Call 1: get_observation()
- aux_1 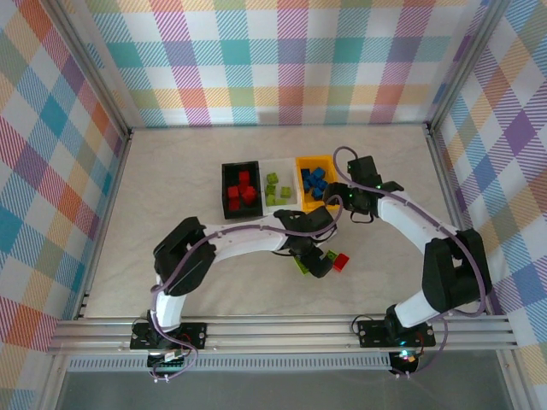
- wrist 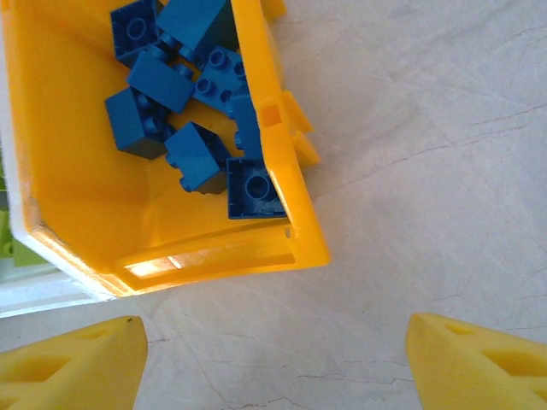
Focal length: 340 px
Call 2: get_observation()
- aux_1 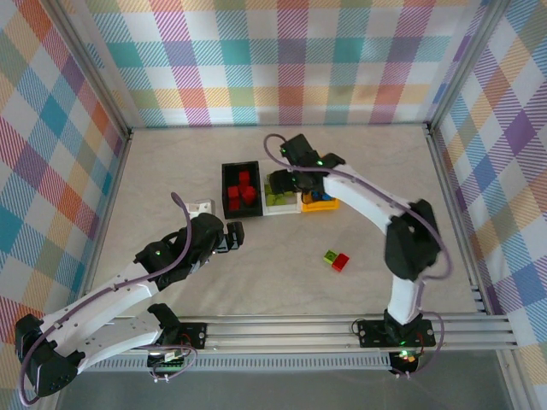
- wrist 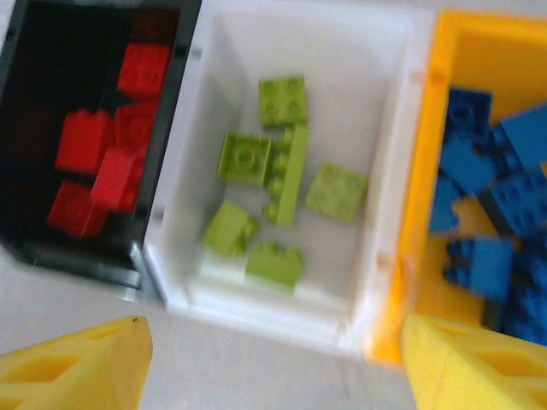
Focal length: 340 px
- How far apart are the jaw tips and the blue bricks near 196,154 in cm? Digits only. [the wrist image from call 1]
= 10.6
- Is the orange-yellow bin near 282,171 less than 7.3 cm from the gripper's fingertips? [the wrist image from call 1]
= yes
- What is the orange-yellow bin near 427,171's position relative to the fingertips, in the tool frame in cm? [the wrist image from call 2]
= 7.0 to the right, 2.0 up, 7.5 forward
